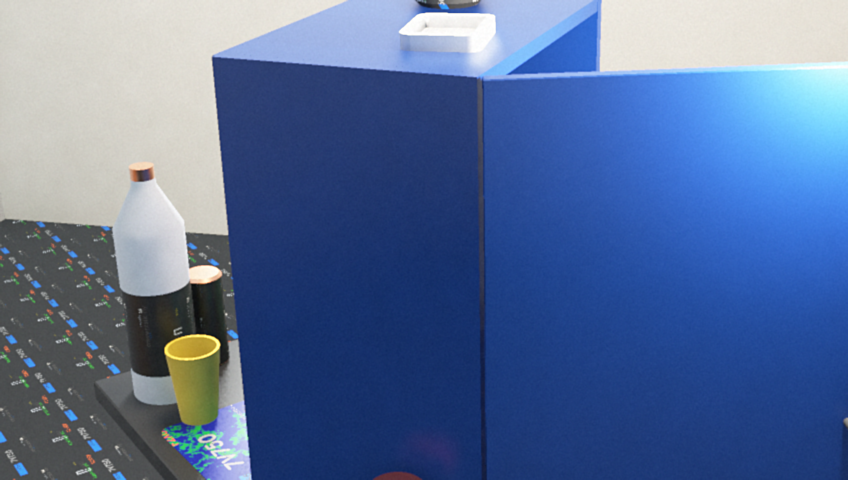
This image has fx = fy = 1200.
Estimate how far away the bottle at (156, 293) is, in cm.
157.0
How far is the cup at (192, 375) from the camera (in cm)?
149.7
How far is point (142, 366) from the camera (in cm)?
153.6
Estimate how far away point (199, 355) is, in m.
1.52
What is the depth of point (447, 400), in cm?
108.4
